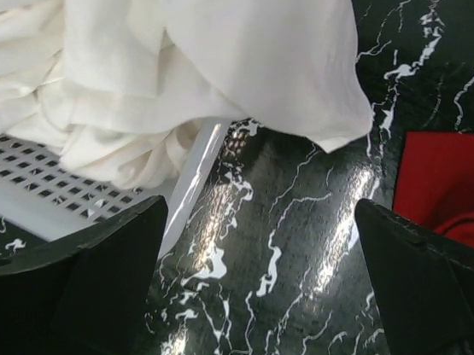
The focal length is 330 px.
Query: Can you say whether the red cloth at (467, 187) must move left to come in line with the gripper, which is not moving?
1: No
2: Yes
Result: 2: Yes
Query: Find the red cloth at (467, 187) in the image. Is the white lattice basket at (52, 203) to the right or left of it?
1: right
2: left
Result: 2: left
